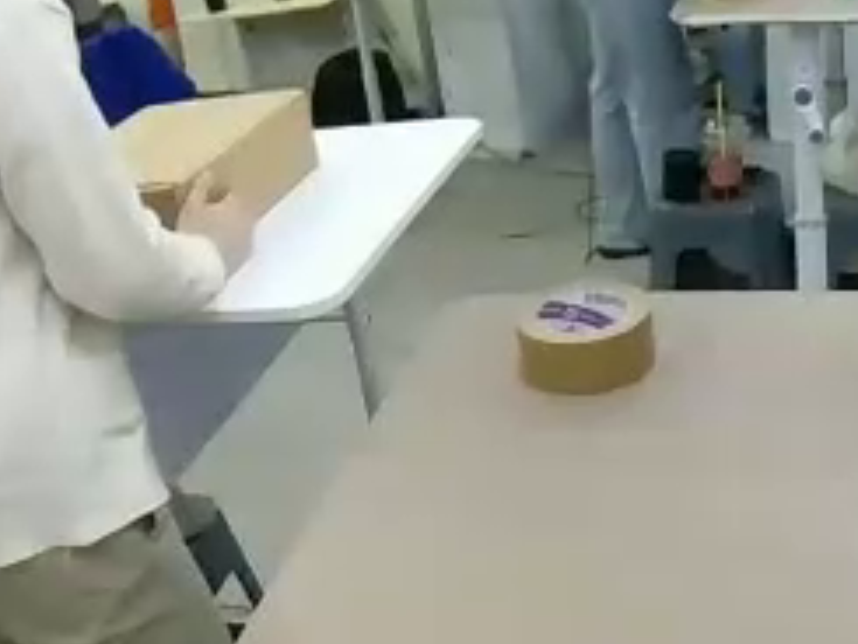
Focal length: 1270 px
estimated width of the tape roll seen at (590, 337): 10.6 cm
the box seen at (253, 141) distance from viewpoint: 137.0 cm
